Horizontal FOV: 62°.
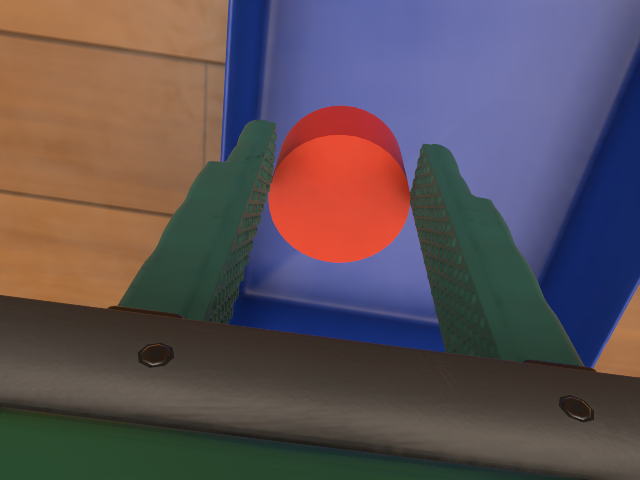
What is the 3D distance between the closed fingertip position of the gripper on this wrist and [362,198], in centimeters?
1.6

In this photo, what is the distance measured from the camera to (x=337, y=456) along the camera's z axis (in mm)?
62

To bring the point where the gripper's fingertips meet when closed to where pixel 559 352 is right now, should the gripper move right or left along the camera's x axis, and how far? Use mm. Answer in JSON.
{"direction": "right", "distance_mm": 36}

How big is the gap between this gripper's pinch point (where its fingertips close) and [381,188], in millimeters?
17

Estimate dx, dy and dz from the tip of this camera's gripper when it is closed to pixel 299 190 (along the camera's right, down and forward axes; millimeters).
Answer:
(-18, 11, 4)

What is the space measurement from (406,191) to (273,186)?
52mm

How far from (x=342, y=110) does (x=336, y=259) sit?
2.46 inches

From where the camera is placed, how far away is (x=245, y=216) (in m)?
0.140

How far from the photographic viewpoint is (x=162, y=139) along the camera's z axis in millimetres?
447

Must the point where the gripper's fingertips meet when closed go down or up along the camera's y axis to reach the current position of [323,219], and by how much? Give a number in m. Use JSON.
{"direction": "down", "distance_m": 0.022}

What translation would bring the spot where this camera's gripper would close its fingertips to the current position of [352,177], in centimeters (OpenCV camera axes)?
(0.3, 0.6, 0.0)

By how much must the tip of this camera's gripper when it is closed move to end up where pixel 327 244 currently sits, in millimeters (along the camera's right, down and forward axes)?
(-7, 32, 15)

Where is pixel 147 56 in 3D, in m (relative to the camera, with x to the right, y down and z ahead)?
(-0.134, -0.142, 0.414)

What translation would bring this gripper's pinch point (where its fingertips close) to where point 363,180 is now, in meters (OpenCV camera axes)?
(0.007, 0.007, 0.000)

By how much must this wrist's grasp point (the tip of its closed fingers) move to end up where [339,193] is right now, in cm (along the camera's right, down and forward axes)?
(-0.2, 1.2, 0.3)

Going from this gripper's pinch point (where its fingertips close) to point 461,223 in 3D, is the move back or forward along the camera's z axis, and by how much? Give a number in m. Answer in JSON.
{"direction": "back", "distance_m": 0.060}

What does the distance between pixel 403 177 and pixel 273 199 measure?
0.169 feet

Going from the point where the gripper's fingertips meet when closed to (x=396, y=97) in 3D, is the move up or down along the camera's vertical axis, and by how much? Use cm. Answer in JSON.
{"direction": "up", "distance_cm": 8.0}

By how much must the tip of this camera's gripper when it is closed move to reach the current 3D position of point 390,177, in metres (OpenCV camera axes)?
(0.017, 0.006, -0.001)

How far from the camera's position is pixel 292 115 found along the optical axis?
0.426m
